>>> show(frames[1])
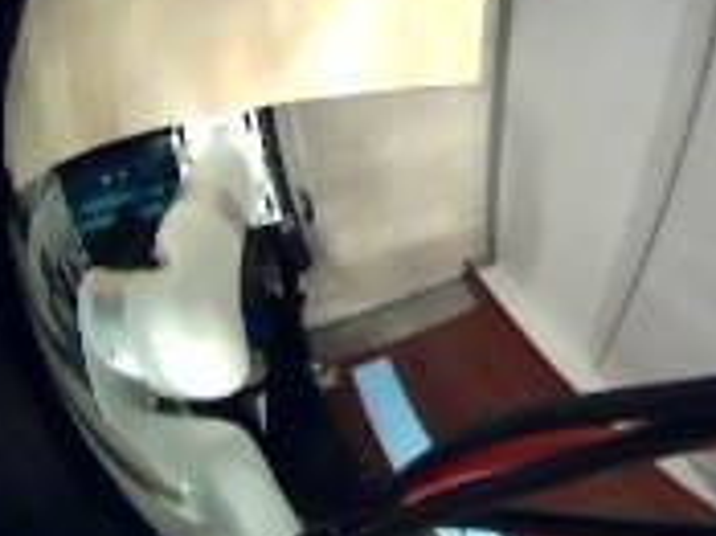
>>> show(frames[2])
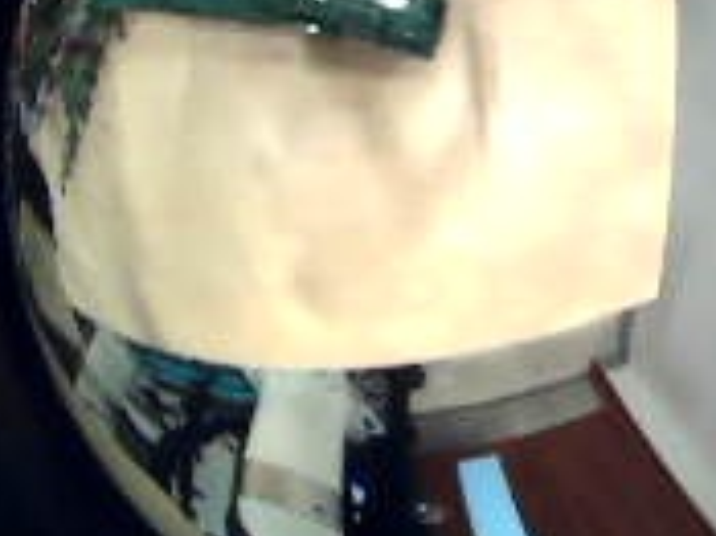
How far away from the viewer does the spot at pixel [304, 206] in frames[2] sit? 0.21 meters.
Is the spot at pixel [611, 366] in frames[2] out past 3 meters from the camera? No.
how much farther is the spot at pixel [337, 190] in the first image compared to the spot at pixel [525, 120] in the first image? 0.37 meters.
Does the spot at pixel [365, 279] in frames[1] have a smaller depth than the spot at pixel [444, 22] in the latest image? No.
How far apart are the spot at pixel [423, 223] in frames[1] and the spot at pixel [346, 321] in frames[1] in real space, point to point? 0.69 meters.
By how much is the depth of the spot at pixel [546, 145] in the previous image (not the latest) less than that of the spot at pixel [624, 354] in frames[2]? 0.35 meters.
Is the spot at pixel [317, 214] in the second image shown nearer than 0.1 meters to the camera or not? No.
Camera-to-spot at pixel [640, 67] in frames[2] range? 0.10 meters.
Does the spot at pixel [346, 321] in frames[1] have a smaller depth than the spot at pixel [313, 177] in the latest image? No.
